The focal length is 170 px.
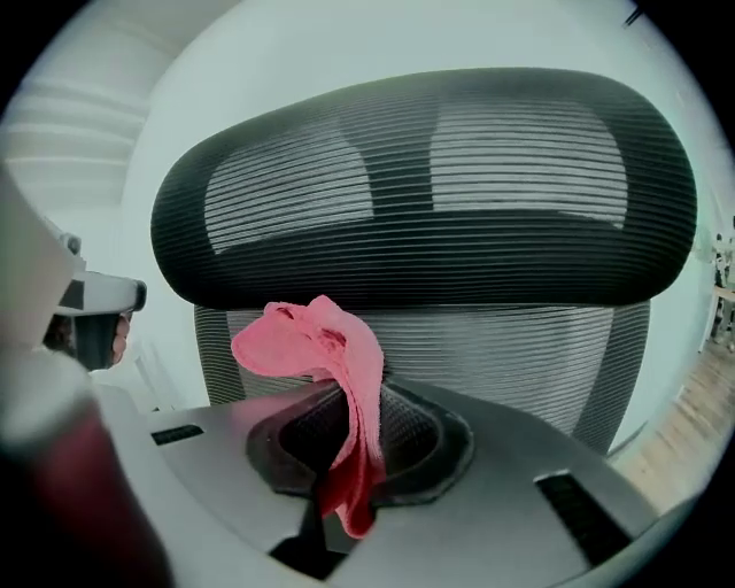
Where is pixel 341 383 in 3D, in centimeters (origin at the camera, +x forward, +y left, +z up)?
(8.5, 1.4, -4.9)

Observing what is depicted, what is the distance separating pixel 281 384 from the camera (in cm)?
16.0

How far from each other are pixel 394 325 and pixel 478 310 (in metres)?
0.061

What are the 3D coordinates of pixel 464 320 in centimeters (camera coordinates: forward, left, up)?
(11.3, -6.8, -2.1)

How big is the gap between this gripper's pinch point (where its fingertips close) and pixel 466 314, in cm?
8.5

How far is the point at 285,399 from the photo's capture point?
0.228 ft

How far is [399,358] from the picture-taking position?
0.126m

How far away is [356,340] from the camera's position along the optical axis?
0.295 ft

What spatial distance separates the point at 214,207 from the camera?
0.100 metres

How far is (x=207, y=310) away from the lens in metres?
0.177

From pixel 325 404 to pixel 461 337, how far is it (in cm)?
9.9

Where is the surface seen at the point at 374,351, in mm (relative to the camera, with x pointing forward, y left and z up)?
(91, -4, -33)

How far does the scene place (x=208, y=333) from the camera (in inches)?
7.03

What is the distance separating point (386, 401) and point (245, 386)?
19.8 centimetres

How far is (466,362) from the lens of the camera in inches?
4.50

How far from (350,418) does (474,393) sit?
10.1cm

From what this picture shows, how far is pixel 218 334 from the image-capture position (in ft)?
0.589

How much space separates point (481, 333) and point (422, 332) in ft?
0.146
